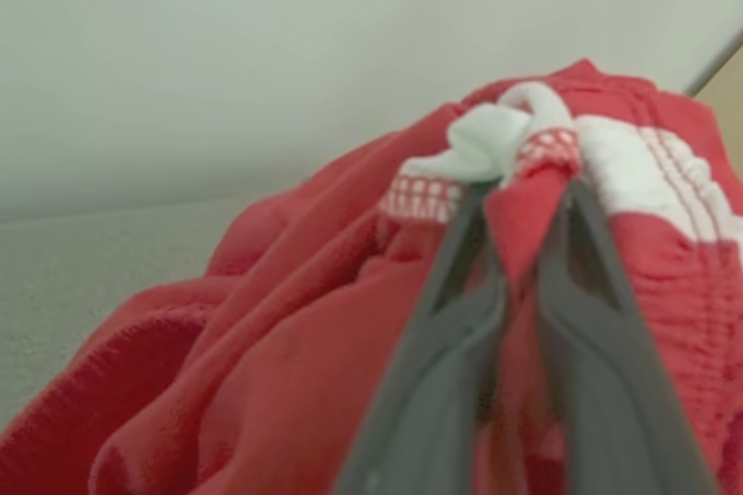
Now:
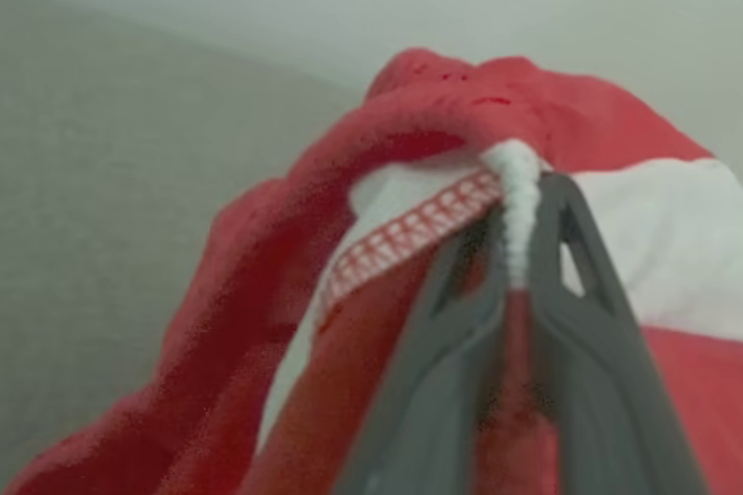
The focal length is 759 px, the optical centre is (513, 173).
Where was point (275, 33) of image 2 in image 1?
[82, 160]
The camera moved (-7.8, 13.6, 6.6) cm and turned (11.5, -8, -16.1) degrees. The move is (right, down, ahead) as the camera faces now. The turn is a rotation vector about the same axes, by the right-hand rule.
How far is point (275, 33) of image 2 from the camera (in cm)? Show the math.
In image 1: (82, 160)
Lens distortion: small
Corrected for the turn = (82, 160) rotated by (-11.5, 8, 16.1) degrees = (209, 210)
Disparity in y = 210 - 33 = 177 px
Pixels from centre = 210 - 173 = 37 px
Depth = (focal length * move down - pixels from centre * move ahead) / disparity = (759 * 13.6 - 37 * 6.6) / 177 = (10322.4 - 244.2) / 177 = 10078.2 / 177 = 56.9 cm
